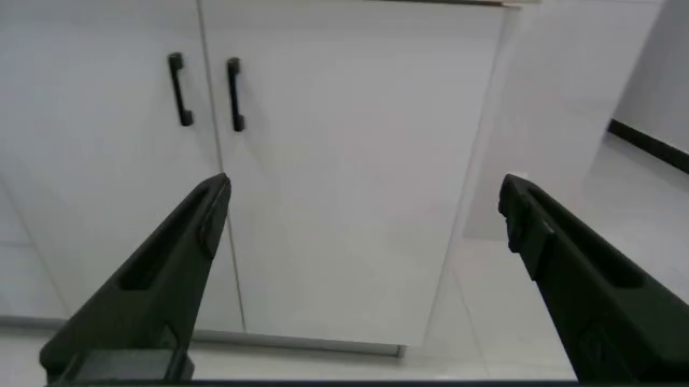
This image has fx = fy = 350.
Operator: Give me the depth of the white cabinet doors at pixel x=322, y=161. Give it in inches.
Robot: 22.0 inches from the camera.
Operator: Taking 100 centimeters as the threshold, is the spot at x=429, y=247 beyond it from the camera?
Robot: no
